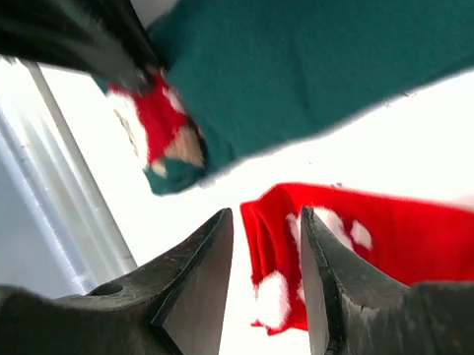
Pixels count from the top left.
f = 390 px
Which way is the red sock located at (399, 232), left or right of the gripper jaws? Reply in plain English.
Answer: To line up with the red sock located at (399, 232), the gripper must shift right.
